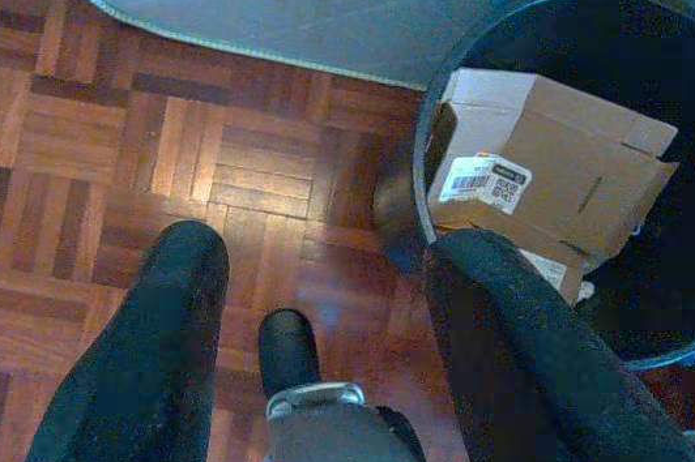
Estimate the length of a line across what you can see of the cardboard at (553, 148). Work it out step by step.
True span: about 14.0 cm
Edges: (529, 227), (573, 88)
Span in the image = sqrt((573 - 529)^2 + (227 - 88)^2) = 146 px
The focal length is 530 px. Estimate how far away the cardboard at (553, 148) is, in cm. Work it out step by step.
Distance from the camera = focal length * true span / span in the image = 530 * 14.0 / 146 = 50.8 cm
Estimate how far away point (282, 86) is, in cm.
68.1
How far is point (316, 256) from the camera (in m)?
0.670
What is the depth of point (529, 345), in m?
0.067
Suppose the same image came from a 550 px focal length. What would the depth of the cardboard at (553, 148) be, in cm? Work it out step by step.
Distance from the camera = focal length * true span / span in the image = 550 * 14.0 / 146 = 52.7 cm
